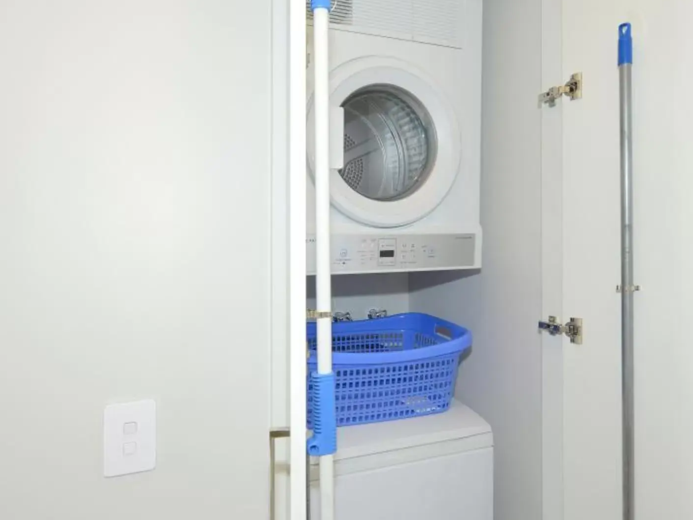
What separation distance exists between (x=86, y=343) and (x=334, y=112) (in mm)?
832

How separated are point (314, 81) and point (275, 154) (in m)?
0.24

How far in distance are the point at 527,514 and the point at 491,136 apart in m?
1.23

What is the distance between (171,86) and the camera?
1.06m

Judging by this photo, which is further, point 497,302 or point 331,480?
point 497,302

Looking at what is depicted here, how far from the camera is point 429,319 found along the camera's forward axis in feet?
6.38

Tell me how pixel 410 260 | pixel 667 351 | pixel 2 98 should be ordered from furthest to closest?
pixel 410 260 > pixel 667 351 > pixel 2 98

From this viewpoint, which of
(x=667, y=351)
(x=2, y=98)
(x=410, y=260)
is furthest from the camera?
(x=410, y=260)

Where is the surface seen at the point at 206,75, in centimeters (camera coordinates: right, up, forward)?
(-27, 37, 108)

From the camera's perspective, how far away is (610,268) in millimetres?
1303

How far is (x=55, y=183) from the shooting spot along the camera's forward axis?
100cm

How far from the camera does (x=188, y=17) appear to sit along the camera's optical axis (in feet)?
3.51

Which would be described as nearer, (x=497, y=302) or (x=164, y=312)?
(x=164, y=312)

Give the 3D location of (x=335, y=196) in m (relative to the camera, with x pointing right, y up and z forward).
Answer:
(-0.02, 0.18, 1.51)

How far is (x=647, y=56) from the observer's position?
120 cm

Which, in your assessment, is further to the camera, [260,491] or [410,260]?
[410,260]

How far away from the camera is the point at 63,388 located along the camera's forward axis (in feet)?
3.29

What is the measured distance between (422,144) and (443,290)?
0.68 metres

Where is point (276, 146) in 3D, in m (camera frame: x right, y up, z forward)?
(-0.14, 0.24, 1.13)

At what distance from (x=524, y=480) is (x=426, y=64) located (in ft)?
4.34

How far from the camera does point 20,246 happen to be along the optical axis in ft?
3.21

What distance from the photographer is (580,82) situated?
139 centimetres

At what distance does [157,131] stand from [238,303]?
37 centimetres
